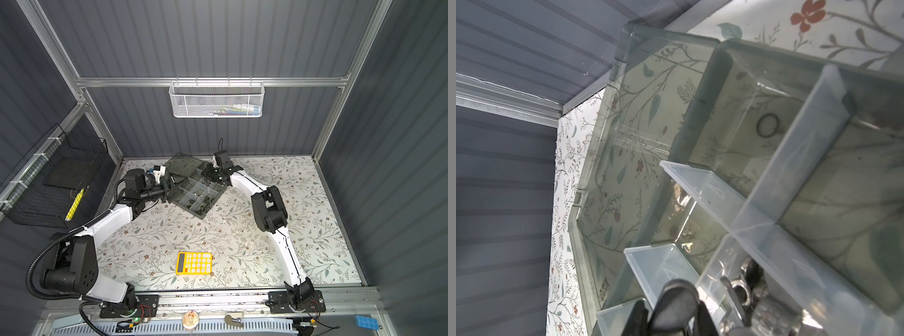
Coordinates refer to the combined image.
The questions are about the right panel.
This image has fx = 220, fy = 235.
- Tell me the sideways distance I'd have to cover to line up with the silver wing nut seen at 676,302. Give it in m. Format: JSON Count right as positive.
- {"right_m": 0.003}
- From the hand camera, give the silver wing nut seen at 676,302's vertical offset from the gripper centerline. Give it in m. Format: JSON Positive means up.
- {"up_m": 0.015}
